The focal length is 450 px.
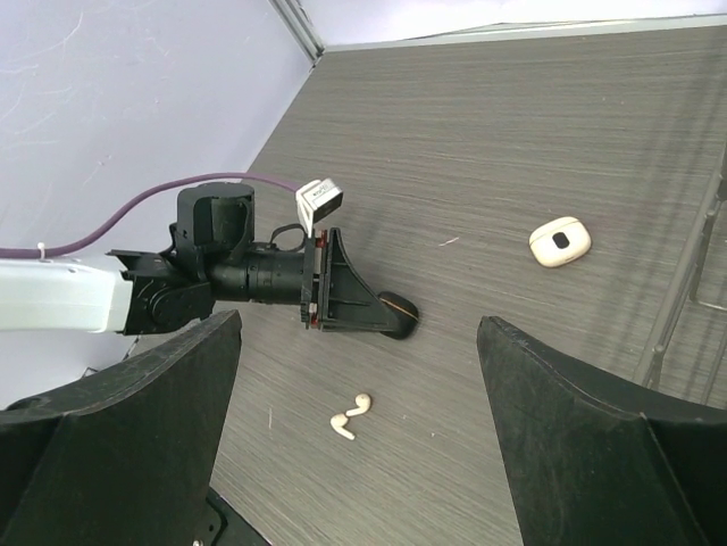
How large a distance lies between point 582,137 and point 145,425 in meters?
0.533

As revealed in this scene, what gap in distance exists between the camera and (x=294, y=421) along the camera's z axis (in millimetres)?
500

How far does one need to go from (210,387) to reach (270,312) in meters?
0.480

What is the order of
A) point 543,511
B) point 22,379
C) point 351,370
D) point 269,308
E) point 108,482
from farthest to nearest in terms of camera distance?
point 22,379 > point 269,308 > point 351,370 > point 543,511 > point 108,482

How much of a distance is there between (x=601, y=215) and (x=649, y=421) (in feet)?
1.440

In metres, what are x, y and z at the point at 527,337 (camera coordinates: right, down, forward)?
(0.044, 0.017, 0.119)

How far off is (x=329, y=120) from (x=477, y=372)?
0.490 m

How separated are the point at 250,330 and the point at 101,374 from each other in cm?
51.8

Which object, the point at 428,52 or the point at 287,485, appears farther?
the point at 428,52

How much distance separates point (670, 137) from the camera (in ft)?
1.471

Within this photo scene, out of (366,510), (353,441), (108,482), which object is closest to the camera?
(108,482)

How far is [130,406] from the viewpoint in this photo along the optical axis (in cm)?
8.0

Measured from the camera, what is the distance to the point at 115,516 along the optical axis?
0.252 ft

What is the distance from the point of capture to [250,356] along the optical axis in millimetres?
576

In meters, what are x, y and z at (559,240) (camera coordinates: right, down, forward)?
(0.188, -0.031, 0.428)

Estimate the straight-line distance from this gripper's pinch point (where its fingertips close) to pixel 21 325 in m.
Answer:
0.310

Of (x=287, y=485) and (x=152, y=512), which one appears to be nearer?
(x=152, y=512)

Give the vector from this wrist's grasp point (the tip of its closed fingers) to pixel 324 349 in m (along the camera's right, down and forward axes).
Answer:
(-0.046, 0.073, 0.378)

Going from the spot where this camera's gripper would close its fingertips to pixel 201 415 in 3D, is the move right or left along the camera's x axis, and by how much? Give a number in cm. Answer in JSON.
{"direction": "left", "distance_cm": 4.0}

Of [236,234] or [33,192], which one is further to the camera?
[33,192]

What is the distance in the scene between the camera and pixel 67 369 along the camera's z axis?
705mm

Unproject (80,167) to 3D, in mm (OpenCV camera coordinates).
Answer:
(-415, -152, 641)

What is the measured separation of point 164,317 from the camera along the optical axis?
404 millimetres

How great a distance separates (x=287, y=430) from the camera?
49.8 cm

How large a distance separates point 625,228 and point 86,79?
2.326 feet

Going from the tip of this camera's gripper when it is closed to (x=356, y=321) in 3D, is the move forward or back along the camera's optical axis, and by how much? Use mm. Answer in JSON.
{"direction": "forward", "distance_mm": 300}

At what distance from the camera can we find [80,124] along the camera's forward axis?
2.057 ft
